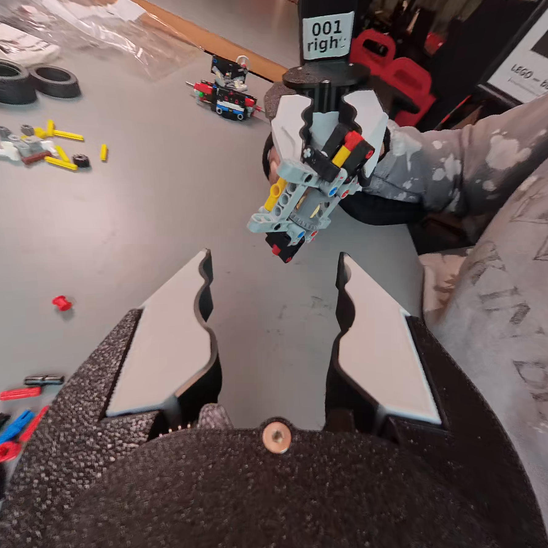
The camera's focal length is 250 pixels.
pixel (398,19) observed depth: 372.9 cm
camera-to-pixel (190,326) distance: 8.4 cm
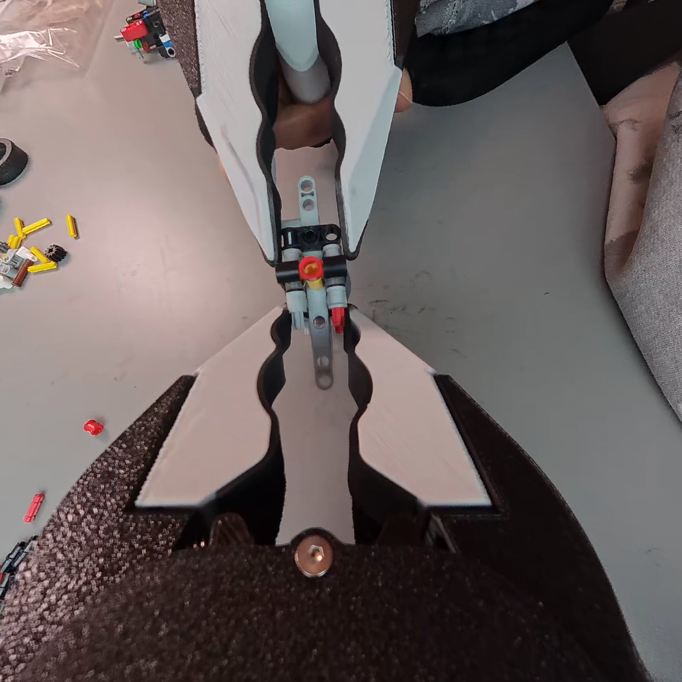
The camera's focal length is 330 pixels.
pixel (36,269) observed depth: 24.7 cm
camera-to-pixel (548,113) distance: 23.2 cm
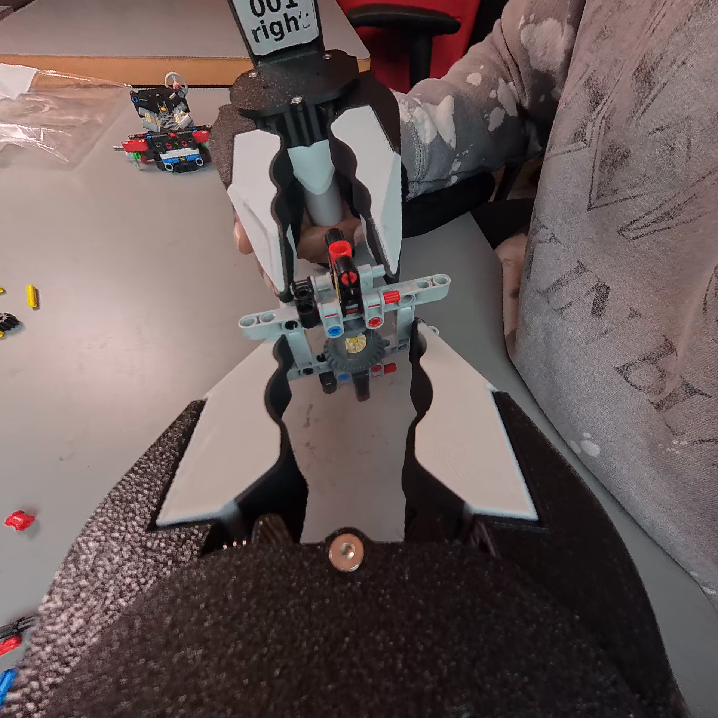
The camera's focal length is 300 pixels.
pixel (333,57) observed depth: 17.0 cm
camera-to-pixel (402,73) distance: 75.7 cm
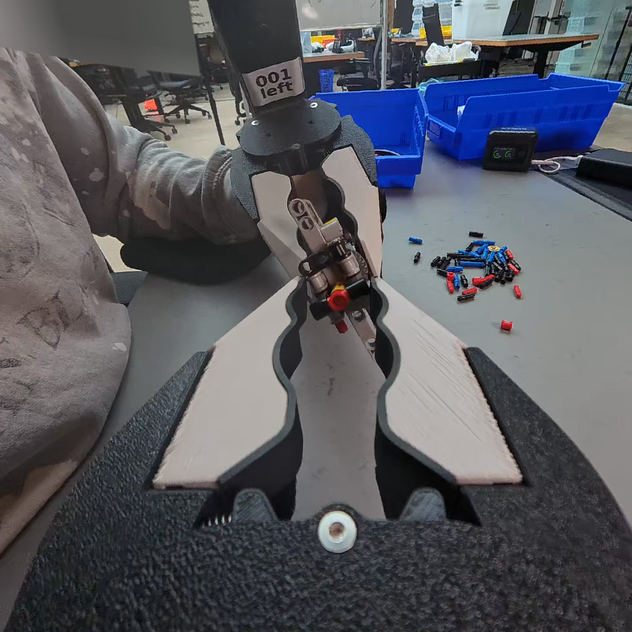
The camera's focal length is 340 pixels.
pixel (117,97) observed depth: 409.6 cm
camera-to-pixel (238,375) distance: 8.8 cm
